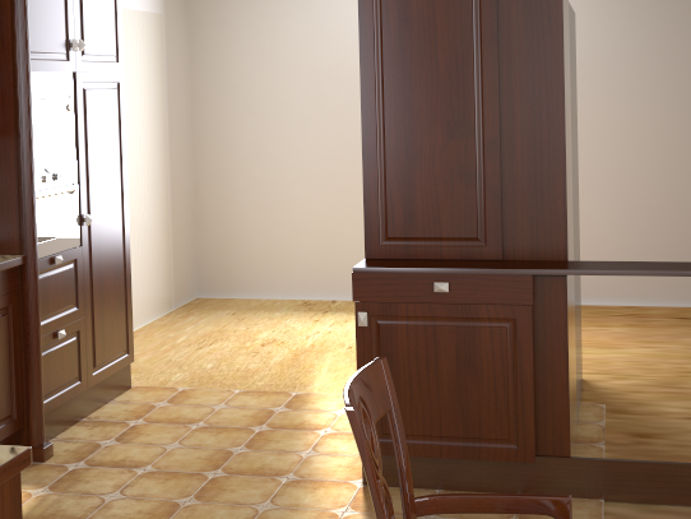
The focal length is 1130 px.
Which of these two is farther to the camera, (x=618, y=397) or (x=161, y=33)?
(x=161, y=33)

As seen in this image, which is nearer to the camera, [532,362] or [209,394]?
[532,362]

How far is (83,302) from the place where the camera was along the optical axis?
196 inches

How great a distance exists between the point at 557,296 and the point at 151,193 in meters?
3.80

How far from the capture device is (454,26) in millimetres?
3947

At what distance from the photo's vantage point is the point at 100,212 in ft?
16.8

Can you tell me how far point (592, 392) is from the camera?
17.5 feet

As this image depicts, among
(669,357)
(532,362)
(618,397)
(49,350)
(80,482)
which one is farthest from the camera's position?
(669,357)

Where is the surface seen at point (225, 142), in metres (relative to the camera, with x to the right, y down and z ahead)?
(-0.83, -0.81, 7.75)

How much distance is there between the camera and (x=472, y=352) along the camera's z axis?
394cm

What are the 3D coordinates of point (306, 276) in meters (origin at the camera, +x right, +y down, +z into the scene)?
(-0.27, 0.11, 7.76)

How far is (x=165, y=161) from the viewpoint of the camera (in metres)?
7.33

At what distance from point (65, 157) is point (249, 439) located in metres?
1.42

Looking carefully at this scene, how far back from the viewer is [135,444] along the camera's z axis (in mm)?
4697

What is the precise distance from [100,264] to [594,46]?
3604 mm

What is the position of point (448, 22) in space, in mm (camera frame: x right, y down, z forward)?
(366, -842, 3950)

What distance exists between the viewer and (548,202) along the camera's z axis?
399 centimetres

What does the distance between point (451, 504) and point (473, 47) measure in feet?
7.22

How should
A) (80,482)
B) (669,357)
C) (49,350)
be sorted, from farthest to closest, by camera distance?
(669,357) > (49,350) > (80,482)

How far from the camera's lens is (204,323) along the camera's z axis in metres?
7.07

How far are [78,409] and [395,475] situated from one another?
63.6 inches

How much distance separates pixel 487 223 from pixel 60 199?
1.86 meters

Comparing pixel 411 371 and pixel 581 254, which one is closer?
pixel 411 371
